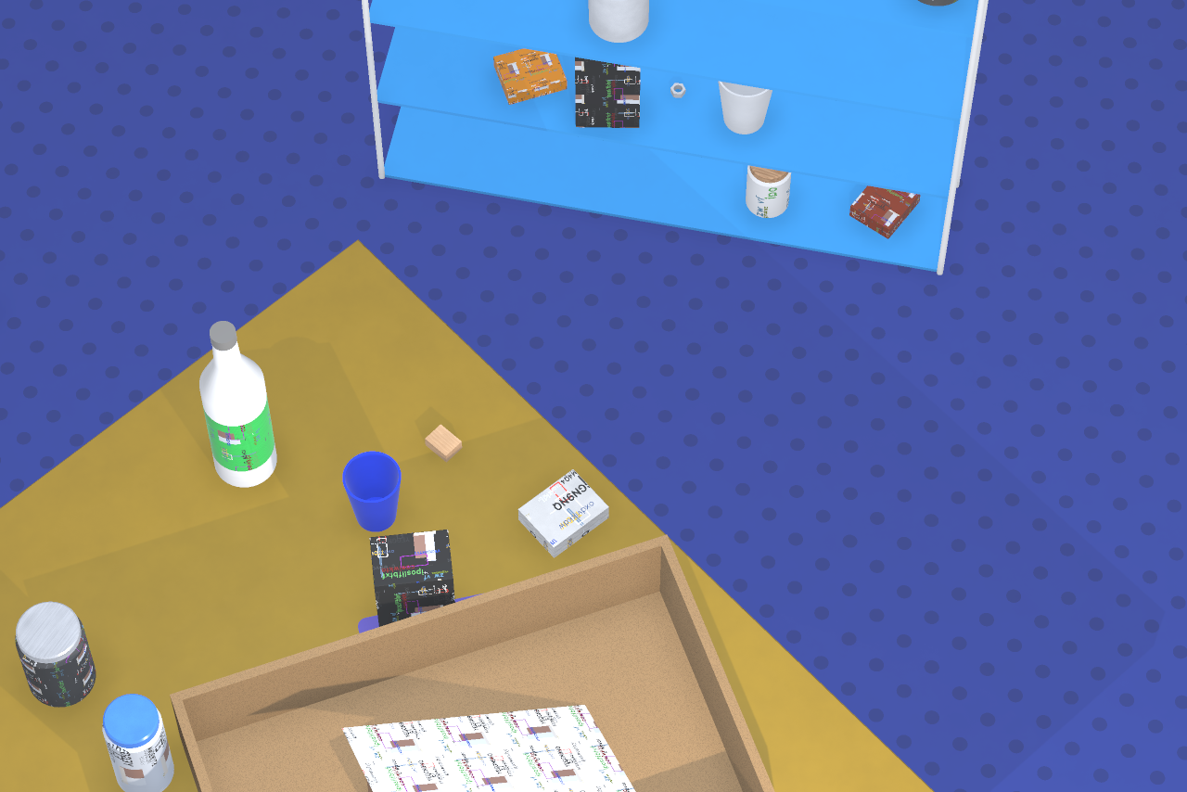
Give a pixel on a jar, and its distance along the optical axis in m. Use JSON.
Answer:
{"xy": [137, 744], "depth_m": 3.943}

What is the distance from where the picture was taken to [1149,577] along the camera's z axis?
5.040 metres

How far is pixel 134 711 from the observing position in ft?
12.982

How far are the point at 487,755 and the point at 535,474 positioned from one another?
416 mm

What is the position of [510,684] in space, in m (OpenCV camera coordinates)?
(-0.097, 0.337, 4.135)

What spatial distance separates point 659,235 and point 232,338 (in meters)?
1.414

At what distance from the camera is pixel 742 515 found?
5.092 meters

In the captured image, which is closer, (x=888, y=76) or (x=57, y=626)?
(x=57, y=626)

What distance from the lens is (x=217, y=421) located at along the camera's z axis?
413.9 centimetres

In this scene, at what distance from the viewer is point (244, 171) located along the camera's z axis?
5389 mm

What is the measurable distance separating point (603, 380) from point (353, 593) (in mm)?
1080

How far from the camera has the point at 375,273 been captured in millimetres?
4421

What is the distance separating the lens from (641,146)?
5.170 metres

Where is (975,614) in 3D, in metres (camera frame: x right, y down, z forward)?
(0.540, 0.309, 5.012)

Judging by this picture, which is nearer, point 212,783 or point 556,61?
point 212,783

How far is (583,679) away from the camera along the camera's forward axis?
4138mm

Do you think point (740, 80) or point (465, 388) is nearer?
point (465, 388)

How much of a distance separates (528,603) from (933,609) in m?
1.075
